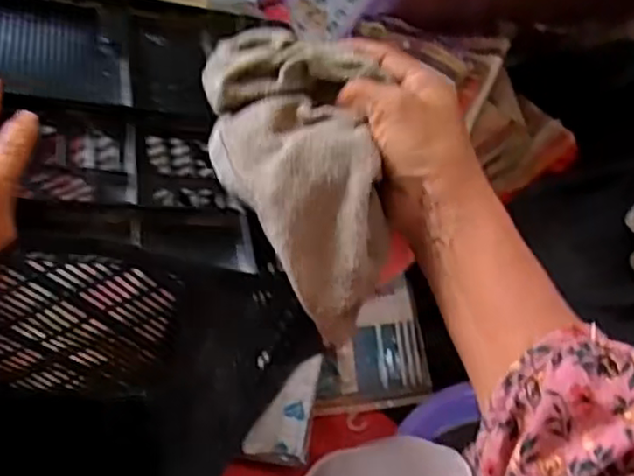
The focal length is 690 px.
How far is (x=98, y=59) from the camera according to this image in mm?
430

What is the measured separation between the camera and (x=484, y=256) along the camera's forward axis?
0.34 metres

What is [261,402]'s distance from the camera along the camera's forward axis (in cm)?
84.7

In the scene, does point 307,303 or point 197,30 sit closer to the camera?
point 307,303

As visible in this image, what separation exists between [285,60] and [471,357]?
182 mm

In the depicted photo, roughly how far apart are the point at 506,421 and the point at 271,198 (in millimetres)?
150

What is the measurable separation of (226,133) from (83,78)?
0.11m

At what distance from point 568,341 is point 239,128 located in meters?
0.19

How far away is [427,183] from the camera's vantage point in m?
0.35

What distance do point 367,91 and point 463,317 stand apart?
0.13 m

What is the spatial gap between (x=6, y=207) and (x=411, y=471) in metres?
0.27

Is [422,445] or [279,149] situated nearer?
[279,149]

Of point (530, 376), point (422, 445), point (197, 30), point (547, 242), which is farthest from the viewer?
point (547, 242)

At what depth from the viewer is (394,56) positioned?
1.320 ft

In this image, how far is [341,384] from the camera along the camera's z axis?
90.4 centimetres

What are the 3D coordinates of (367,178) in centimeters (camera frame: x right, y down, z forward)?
(2.5, -3.0, 34.5)

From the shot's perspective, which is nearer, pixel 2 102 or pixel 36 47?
pixel 2 102

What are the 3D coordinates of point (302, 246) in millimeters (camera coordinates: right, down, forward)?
(-7, 4, 338)

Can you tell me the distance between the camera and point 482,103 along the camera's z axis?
1026mm

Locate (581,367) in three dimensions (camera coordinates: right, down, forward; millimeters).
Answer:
(112, 55, 295)

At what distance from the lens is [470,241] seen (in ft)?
1.12

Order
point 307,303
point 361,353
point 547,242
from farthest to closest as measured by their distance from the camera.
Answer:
point 361,353
point 547,242
point 307,303

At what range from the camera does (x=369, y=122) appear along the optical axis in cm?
36.4
